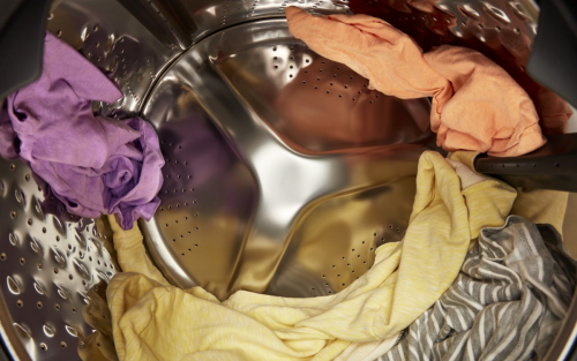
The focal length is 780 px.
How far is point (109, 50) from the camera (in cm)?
88.5
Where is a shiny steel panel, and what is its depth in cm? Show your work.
Position in the image: (277, 165)
Edges: (143, 114), (409, 207)
Span in the image = sqrt((409 - 143)^2 + (207 - 114)^2) = 282 px
Physical span ≈ 36.9 cm
Distance = focal length * physical span / span in the image = 780 * 36.9 / 282 = 102.1 cm
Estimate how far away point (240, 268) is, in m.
1.020
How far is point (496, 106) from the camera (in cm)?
79.5
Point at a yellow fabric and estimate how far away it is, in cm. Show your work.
Position in the image: (308, 317)
Edges: (118, 345), (502, 224)
Span in the image = sqrt((502 - 118)^2 + (345 - 224)^2) = 403 px
Physical span ≈ 46.4 cm
Distance = focal length * physical span / span in the image = 780 * 46.4 / 403 = 89.8 cm
